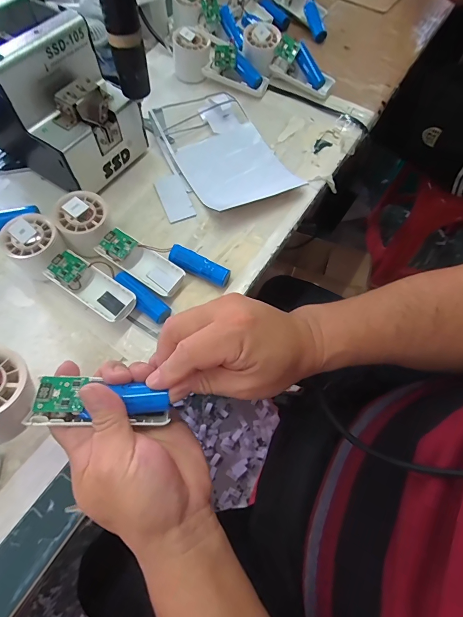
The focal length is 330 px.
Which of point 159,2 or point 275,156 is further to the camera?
point 159,2

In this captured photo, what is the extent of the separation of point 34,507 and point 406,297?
0.370 meters

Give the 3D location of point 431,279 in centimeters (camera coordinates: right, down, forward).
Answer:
(18.3, -2.6, 30.6)

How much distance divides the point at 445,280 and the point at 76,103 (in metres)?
0.421

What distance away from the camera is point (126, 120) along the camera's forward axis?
422 mm

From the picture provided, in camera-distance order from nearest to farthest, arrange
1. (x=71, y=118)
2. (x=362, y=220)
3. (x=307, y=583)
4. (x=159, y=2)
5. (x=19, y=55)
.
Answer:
1. (x=307, y=583)
2. (x=19, y=55)
3. (x=71, y=118)
4. (x=159, y=2)
5. (x=362, y=220)

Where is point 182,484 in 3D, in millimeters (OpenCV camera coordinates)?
(-33, 120, 228)

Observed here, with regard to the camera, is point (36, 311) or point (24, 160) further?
point (24, 160)

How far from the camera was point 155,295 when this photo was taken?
363 mm

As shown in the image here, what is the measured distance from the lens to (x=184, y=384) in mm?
247

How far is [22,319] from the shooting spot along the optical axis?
1.196 ft

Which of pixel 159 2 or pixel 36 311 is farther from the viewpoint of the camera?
pixel 159 2

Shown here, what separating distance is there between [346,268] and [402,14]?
21.59 inches

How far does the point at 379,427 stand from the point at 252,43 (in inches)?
22.20

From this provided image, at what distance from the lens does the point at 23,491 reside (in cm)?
29.4

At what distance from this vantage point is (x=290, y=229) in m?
0.421

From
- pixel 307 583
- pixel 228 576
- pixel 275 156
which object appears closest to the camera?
pixel 228 576

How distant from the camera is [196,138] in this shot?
0.486m

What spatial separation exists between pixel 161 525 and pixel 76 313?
9.42 inches

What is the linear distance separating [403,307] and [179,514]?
0.768 ft

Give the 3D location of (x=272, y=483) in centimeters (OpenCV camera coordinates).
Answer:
(4.6, 19.9, 37.8)

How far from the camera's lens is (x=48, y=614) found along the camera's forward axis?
799 millimetres

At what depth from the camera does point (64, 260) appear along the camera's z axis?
13.85 inches
